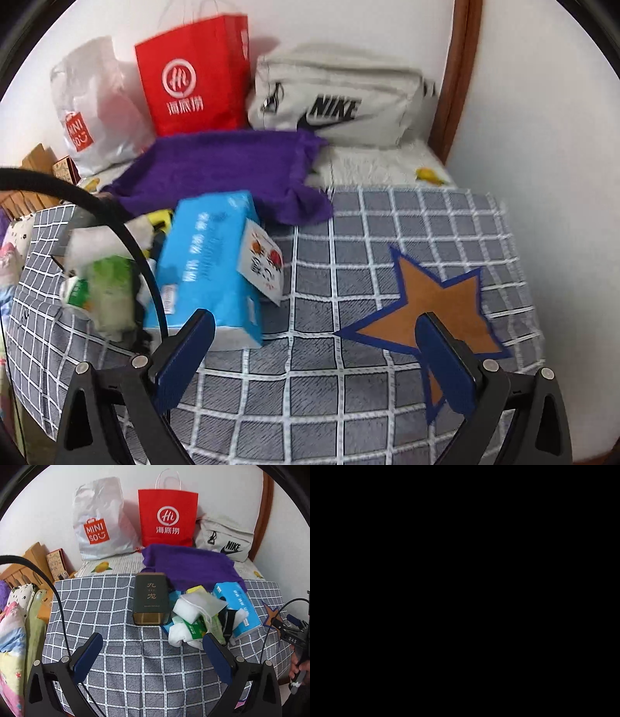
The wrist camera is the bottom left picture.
**Question:** What's the depth to the red paper bag located at (167,513), in millimetres? Roughly is fine.
**Answer:** ~371 mm

**Question:** How long is the dark green tin located at (151,599), measured along its longest visible side, in millimetres? Roughly is fine.
**Answer:** ~133 mm

**Question:** Report the point-to-point distance between the red paper bag located at (167,513) and the purple towel located at (190,564). Give it in millimetres. Roughly is fine.
**Answer:** ~221 mm

**Question:** How wide is the dark green tin located at (151,599), so I know how far to open the claw, in millimetres? Roughly is fine.
**Answer:** ~77 mm

**Question:** Give me the range from the camera to the dark green tin located at (151,599). Give it in millimetres. Roughly is fine.
**Answer:** ~251 mm

**Question:** How far away does the white MINISO plastic bag located at (99,521) sit from the point where this was shot, in millimetres? Roughly is fine.
**Answer:** ~306 mm

**Question:** What's the straight distance from the beige Nike bag located at (225,540) over to the blue tissue pack located at (237,606), in millimetres? Roughly is fine.
**Answer:** ~341 mm

